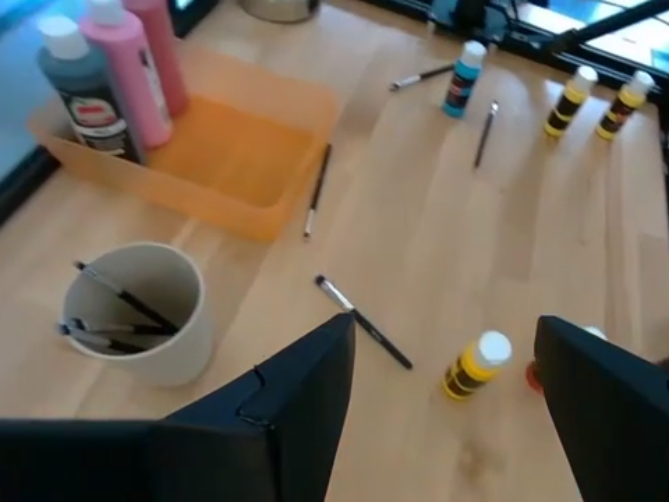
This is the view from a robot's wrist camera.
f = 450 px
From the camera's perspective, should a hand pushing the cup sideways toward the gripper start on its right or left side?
left
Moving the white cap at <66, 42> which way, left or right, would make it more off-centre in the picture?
left
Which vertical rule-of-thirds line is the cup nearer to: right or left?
left
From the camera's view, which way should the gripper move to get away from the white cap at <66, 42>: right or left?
right
